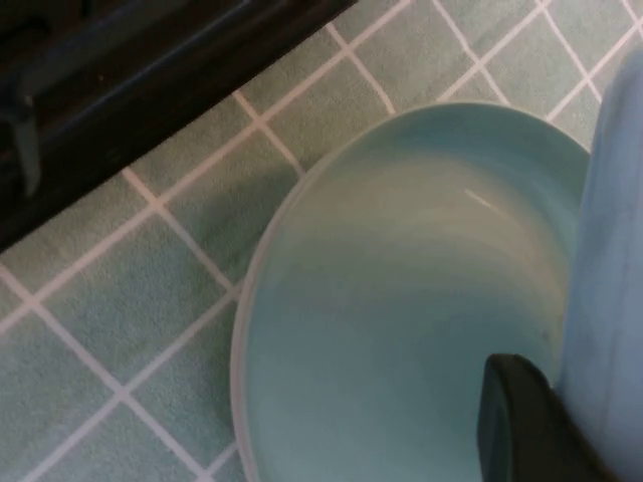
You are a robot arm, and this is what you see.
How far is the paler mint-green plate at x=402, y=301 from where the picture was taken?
23.9 cm

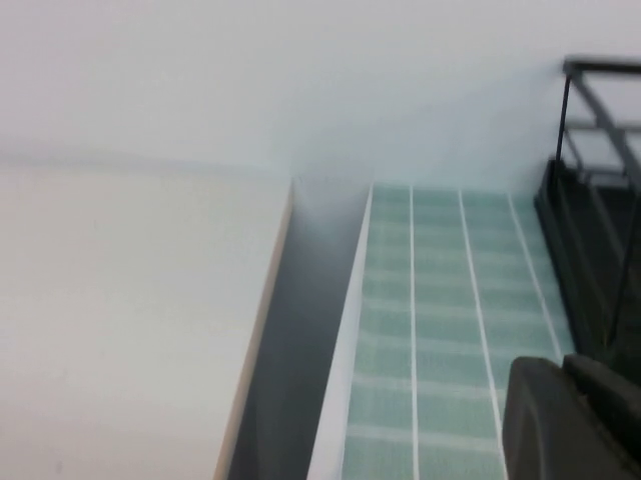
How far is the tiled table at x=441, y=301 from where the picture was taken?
42.2 cm

